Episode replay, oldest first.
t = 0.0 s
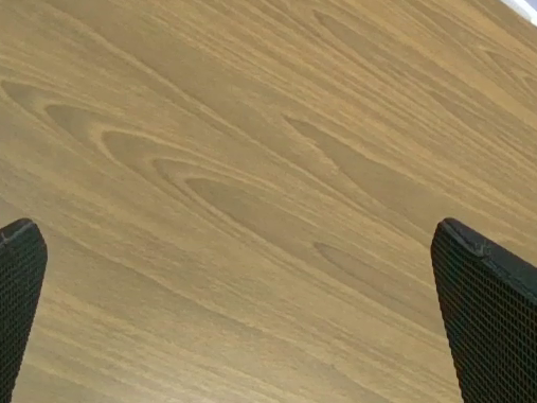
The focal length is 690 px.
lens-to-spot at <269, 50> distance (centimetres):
47.9
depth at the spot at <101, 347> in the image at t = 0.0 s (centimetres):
37.4
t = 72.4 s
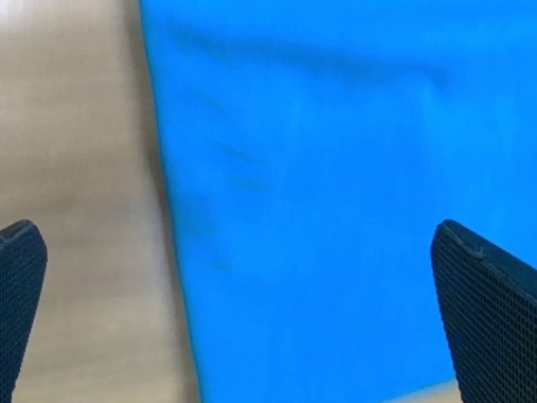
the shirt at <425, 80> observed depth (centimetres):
24.5
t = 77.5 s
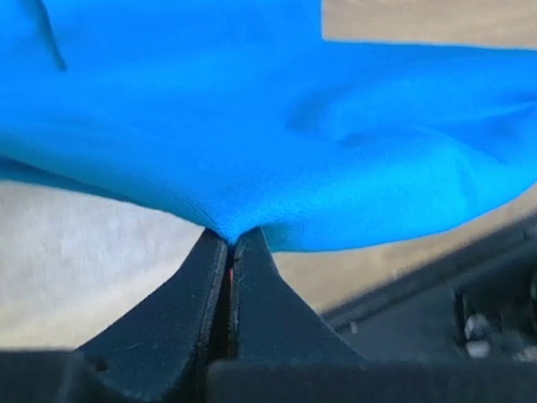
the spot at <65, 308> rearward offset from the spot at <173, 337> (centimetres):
24.8
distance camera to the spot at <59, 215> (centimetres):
32.6
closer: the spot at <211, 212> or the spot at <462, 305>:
spot at <211, 212>
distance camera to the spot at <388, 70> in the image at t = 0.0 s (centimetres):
52.9
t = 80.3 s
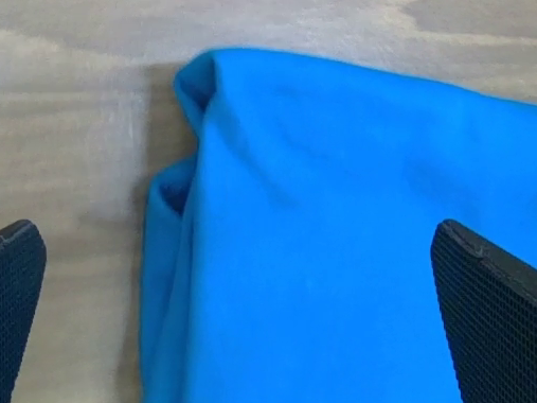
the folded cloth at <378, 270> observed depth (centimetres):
27.0
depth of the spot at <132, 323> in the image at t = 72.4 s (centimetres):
23.4
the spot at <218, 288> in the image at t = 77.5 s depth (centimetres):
10.6
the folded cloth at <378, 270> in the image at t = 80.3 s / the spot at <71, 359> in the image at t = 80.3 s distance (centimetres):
11.8
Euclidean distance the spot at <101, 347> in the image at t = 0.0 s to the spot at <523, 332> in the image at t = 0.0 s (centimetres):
30.7
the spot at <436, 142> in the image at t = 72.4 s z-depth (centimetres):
25.1
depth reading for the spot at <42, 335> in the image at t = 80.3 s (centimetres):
23.8
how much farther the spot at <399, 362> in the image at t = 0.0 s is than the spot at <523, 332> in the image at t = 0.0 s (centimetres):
36.3
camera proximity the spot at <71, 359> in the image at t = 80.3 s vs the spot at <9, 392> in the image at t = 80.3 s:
spot at <9, 392> in the image at t = 80.3 s
